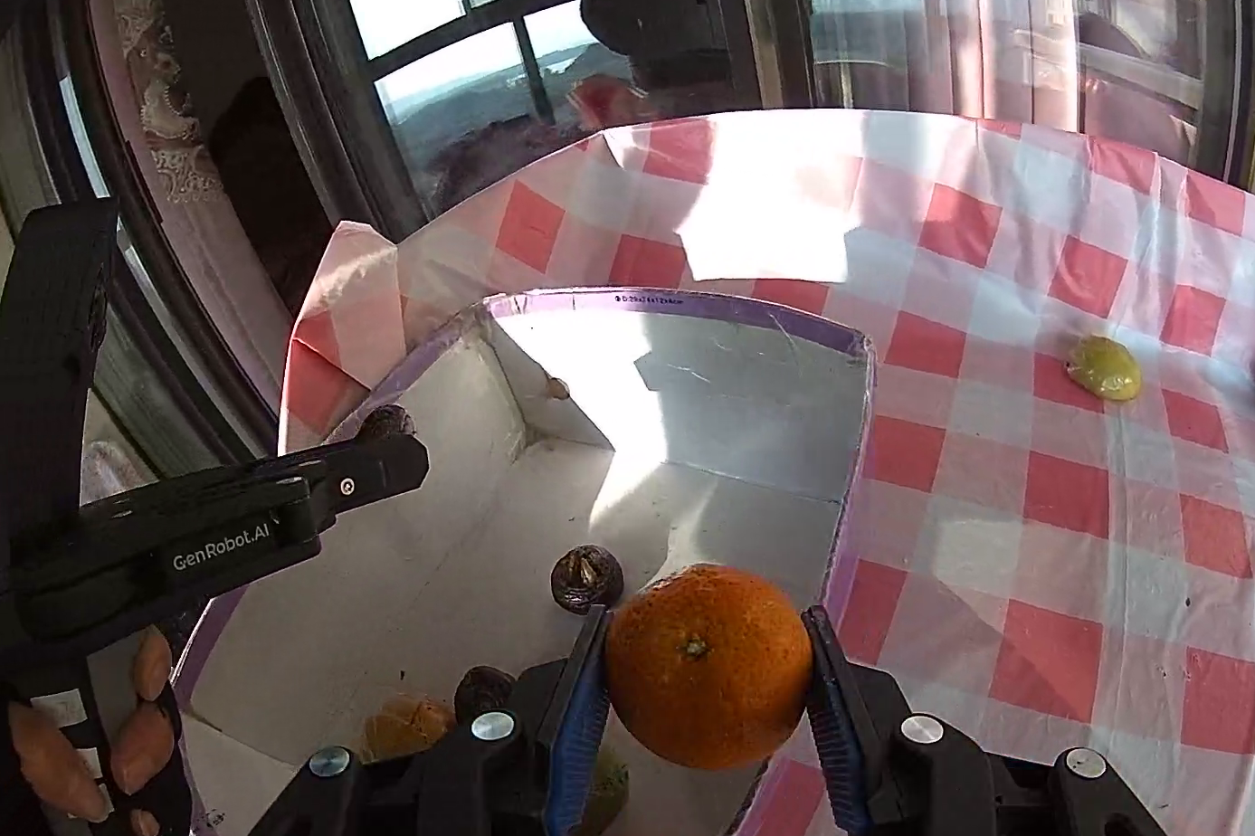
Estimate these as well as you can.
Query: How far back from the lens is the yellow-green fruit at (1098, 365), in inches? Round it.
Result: 13
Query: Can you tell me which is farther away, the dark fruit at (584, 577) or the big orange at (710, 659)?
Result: dark fruit
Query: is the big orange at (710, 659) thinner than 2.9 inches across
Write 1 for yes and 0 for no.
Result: 1
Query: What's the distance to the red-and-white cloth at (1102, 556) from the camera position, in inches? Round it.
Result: 10
